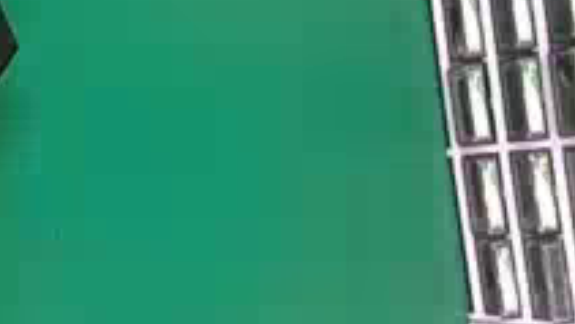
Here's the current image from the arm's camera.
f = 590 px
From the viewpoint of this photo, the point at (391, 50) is 52.3 cm away.
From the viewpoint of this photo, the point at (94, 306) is 26.8 cm away.
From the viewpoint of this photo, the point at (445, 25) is 57.8 cm away.
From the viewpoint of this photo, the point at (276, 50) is 39.7 cm away.
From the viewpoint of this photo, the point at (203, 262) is 32.5 cm away.
